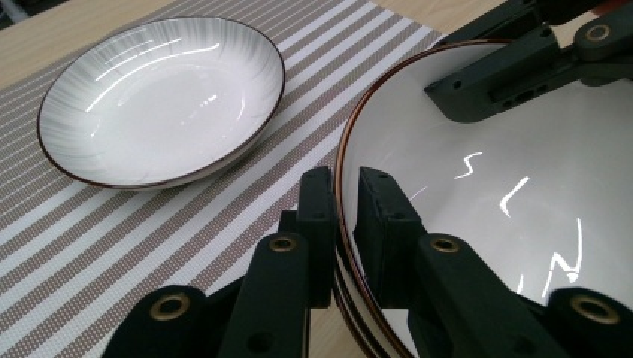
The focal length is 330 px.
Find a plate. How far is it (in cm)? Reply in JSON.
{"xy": [160, 96], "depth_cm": 27.3}
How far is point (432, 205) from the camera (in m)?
0.141
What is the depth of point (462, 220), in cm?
14.1
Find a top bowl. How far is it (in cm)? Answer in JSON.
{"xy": [493, 185], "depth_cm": 13.6}
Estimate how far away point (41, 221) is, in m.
0.220
